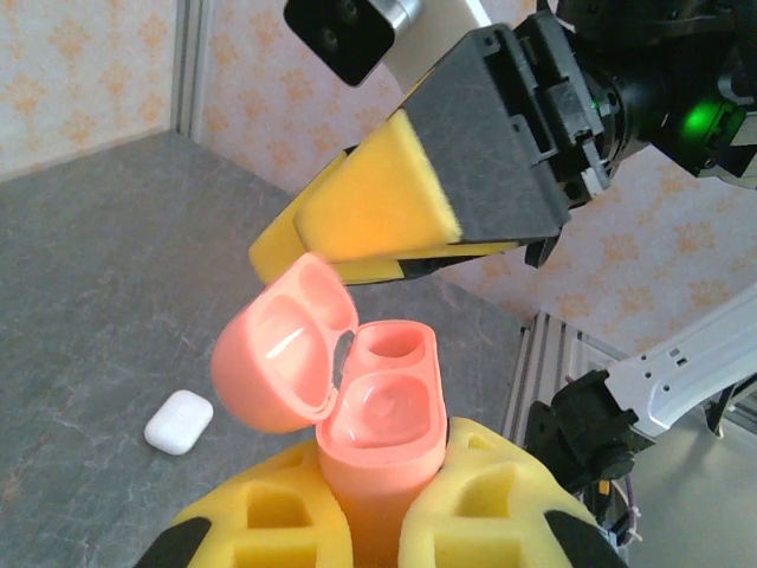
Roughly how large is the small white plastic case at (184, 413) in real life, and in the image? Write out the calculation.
Actual size ≈ 5.6 cm
Edge pixels: (160, 448), (197, 395)
Size in pixels = √((197 - 160)² + (448 - 395)²) = 65 px
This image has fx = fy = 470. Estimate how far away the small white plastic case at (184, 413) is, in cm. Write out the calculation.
Depth = focal length × actual size / size in pixels = 470 × 5.6 / 65 = 40.5 cm
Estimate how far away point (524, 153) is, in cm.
12.6
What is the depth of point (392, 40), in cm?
16.9
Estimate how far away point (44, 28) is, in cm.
56.9
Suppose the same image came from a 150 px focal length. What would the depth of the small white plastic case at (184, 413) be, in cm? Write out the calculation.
Depth = focal length × actual size / size in pixels = 150 × 5.6 / 65 = 12.9 cm
